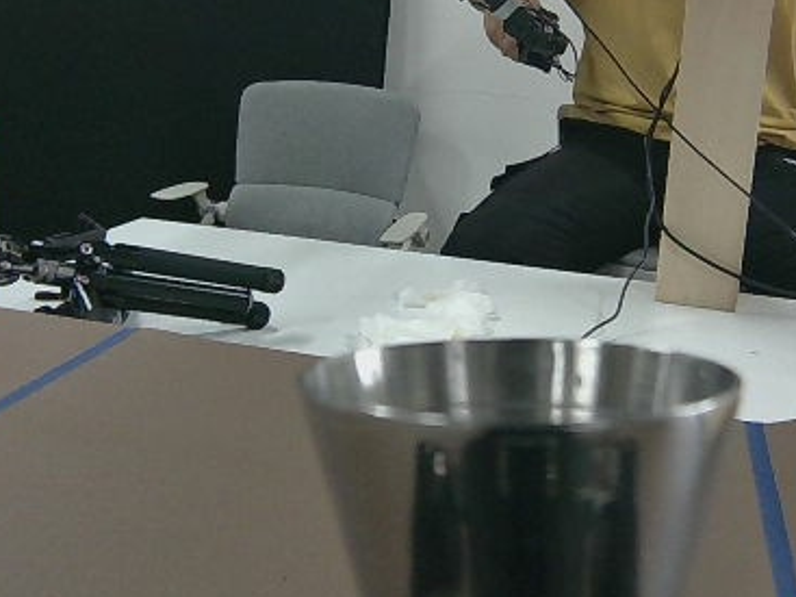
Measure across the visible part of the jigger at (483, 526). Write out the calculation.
Physical size ≈ 8.2 cm
Opposite edges: (341, 526), (697, 526)
Size in pixels = 697 − 341 = 356 px
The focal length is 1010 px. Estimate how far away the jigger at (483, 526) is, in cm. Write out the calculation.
Distance = focal length × physical size ÷ size in pixels = 1010 × 8.2 ÷ 356 = 23.3 cm
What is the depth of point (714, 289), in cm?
117.7
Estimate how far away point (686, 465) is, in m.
0.223
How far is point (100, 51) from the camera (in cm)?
253.4
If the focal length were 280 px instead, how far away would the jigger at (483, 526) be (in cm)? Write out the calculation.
Distance = focal length × physical size ÷ size in pixels = 280 × 8.2 ÷ 356 = 6.4 cm
